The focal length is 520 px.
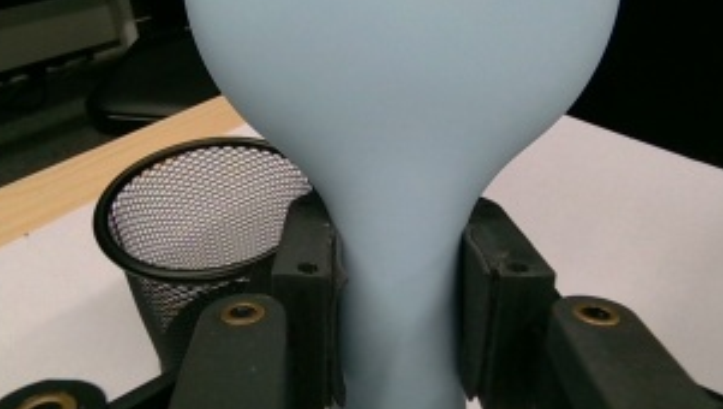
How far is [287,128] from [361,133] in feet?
0.05

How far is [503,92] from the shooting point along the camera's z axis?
9.0 cm

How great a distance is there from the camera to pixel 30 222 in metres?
0.37

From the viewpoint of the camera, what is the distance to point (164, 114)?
92.6 centimetres

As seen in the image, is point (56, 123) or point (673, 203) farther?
point (56, 123)

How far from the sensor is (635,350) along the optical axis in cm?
6.8

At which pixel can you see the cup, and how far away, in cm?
(198,203), 25.1 cm

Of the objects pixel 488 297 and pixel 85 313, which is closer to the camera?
pixel 488 297

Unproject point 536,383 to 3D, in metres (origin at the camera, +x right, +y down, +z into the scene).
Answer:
(0.029, 0.029, 0.084)

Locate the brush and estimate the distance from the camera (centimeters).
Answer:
[402, 92], 8.8 centimeters

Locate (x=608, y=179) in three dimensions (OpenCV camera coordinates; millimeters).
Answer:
(189, -19, 400)

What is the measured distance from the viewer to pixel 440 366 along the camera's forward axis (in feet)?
0.32

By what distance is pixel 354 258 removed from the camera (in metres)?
0.10

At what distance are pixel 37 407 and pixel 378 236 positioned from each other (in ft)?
0.19

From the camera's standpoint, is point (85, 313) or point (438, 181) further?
point (85, 313)

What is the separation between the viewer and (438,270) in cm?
9.7

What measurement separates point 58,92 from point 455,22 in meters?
2.09

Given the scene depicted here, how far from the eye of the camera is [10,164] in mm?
1492
